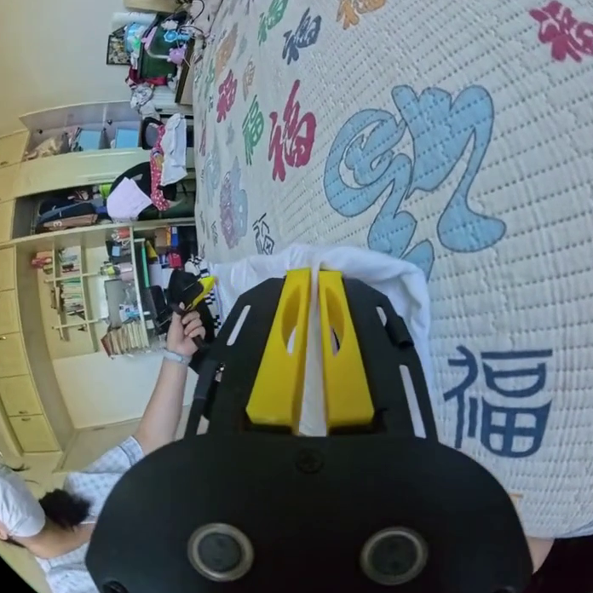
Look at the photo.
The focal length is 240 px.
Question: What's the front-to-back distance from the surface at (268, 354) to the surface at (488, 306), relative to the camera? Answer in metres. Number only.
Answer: 0.031

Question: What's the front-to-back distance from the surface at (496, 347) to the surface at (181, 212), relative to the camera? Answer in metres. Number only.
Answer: 2.070

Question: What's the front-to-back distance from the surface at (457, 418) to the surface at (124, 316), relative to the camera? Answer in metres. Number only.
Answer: 1.941

